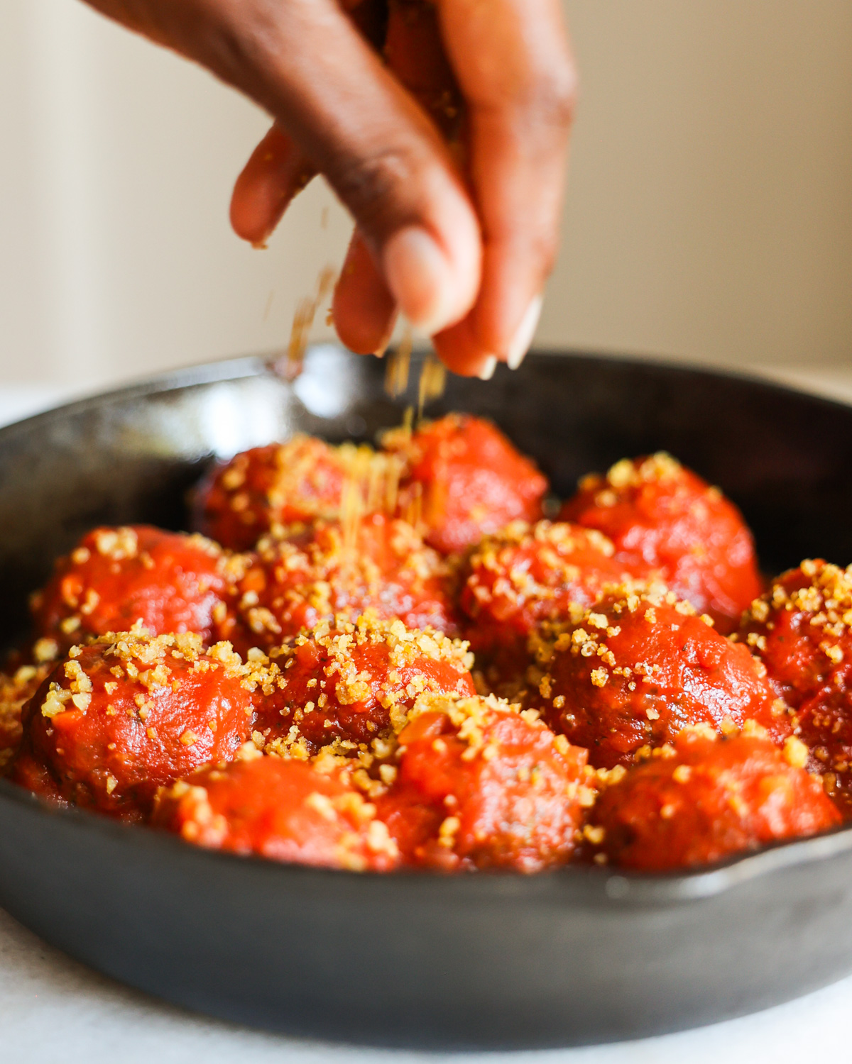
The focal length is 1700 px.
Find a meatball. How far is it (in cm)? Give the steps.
Position in the image: (647, 677)
Edges: (544, 672), (768, 683)
Apparent size = sqrt((768 - 544)^2 + (683 - 672)^2) = 224 px
Actual size: about 4.2 cm
Depth = focal length * actual size / apparent size = 1700 * 4.2 / 224 = 31.9 cm
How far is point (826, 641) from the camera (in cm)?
33.1
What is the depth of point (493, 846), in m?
0.28
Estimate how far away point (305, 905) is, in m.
0.25
